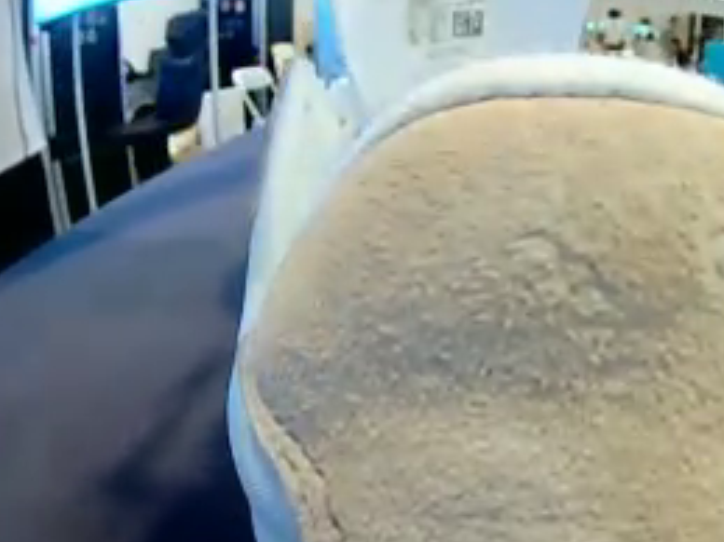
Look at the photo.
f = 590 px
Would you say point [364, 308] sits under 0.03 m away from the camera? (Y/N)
N
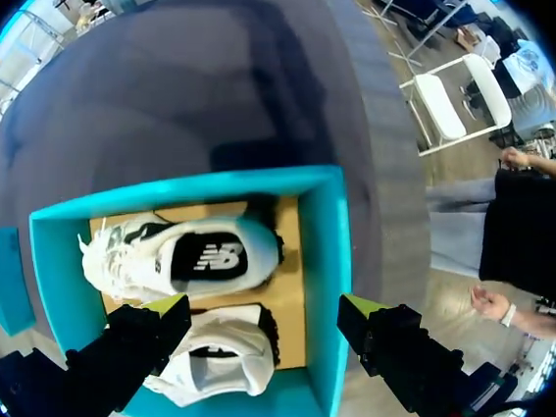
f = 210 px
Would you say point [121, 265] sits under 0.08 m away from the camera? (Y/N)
N
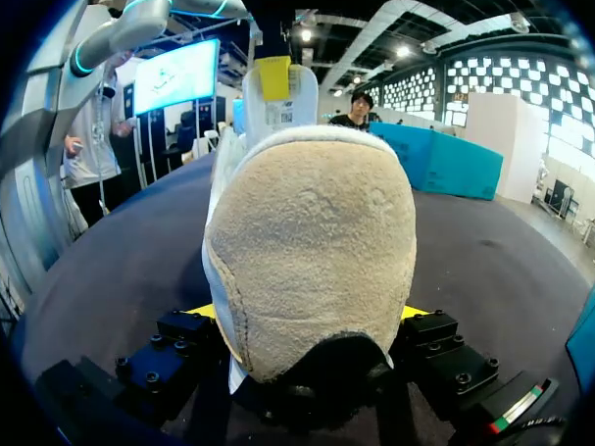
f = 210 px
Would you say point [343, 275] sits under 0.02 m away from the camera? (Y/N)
N
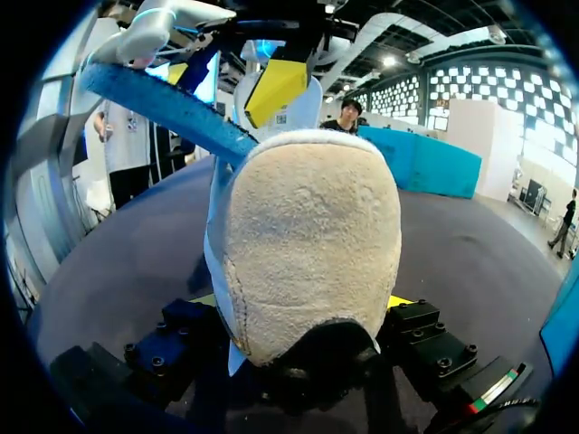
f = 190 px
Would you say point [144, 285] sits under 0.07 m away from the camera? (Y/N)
N
